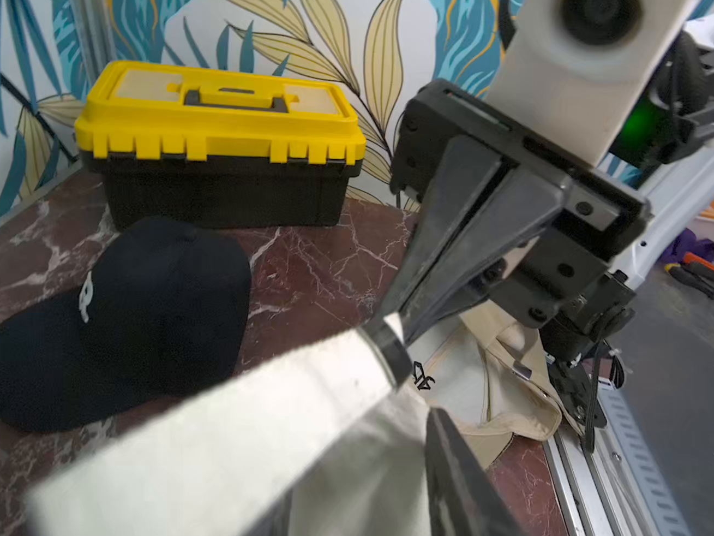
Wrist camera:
**Question:** Looking at this photo's reflection in a mirror, which side of the picture is the black cap located at <138, 335> on, right or left?
**Answer:** right

**Question:** Between the yellow-lidded toolbox located at <219, 149> and the image centre, which has the larger pixel x-coordinate, the object or the centre?
**Answer:** the centre

